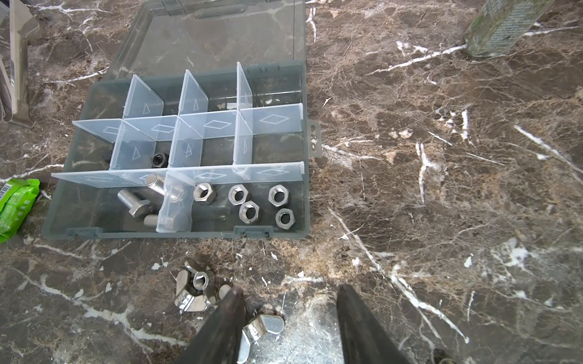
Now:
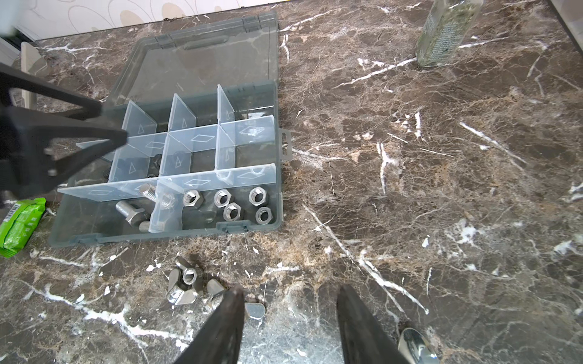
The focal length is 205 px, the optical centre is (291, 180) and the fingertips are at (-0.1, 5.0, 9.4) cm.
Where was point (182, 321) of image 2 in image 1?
[191, 327]
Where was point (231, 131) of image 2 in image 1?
[249, 118]
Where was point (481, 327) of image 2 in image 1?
[528, 362]
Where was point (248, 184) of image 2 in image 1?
[267, 180]
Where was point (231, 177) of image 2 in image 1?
[248, 171]
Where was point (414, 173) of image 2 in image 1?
[458, 182]
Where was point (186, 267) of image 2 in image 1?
[196, 270]
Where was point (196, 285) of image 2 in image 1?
[208, 291]
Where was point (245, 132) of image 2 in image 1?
[266, 121]
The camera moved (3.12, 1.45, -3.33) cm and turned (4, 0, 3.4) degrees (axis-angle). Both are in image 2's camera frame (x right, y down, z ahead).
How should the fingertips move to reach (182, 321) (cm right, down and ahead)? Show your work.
In image 1: (191, 327)
Lens distortion: small
With the camera's turn undone = (191, 327) rotated by (-4, 0, -3.4) degrees = (195, 356)
Disparity in y = 356 - 321 = 35 px
Pixels from centre = 356 - 180 = 176 px
Depth = (focal length · move down - pixels from centre · move ahead) / disparity = (205 · 1.45 - 176 · (-3.33)) / 35 = (297.25 - (-586.08)) / 35 = 883.33 / 35 = 25.2 cm
Right of the camera ≈ -13.5 cm
Down from the camera ≈ 16.3 cm
From the fingertips = (right, down, depth) - fingertips = (-13.5, 16.3, 25.2) - (-0.1, 5.0, 9.4) = (-13.4, 11.3, 15.8) cm
Between the fingers? no
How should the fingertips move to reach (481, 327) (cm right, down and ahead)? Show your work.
In image 1: (528, 362)
Lens distortion: small
With the camera's turn undone = (528, 362) rotated by (-4, 0, -3.4) degrees = (555, 373)
Disparity in x = 555 - 481 = 74 px
Pixels from centre = 555 - 291 = 264 px
Depth = (focal length · move right - pixels from centre · move ahead) / disparity = (205 · 3.12 - 264 · (-3.33)) / 74 = (639.6 - (-879.12)) / 74 = 1518.72 / 74 = 20.5 cm
Right of the camera ≈ 19.0 cm
Down from the camera ≈ 13.8 cm
From the fingertips = (right, down, depth) - fingertips = (19.0, 13.8, 20.5) - (-0.1, 5.0, 9.4) = (19.1, 8.8, 11.1) cm
Between the fingers? no
